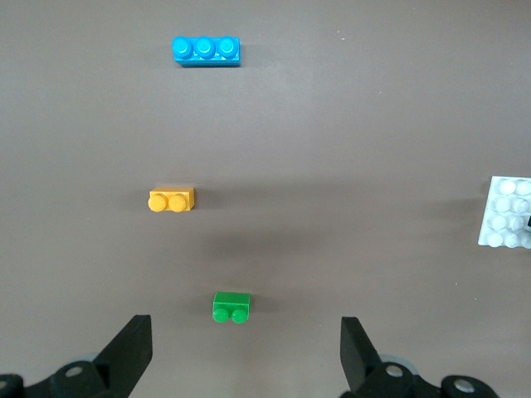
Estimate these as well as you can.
For the log: distance between the yellow block at [172, 200] and the green two-stud brick at [231, 307]?
(A) 0.213 metres
(B) 0.361 metres
A

Do you know how wide the green two-stud brick at [231, 307] is?
(A) 0.046 metres
(B) 0.065 metres
B

Which is nearer to us in this shot, the blue three-stud brick at [206, 50] or the green two-stud brick at [231, 307]?
(A) the blue three-stud brick
(B) the green two-stud brick
A

